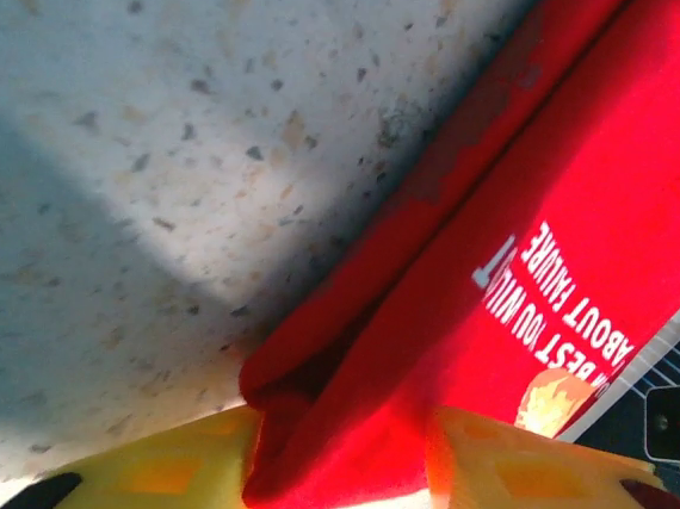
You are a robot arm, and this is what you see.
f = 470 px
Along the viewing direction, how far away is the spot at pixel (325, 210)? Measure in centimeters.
About 7.6 centimeters.
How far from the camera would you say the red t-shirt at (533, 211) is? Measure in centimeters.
About 8.0 centimeters.
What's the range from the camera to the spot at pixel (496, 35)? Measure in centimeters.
About 7.5 centimeters.
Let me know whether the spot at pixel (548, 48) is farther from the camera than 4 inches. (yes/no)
No.
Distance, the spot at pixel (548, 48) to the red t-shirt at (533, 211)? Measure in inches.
About 1.0 inches.
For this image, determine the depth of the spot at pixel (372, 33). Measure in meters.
About 0.061 meters.
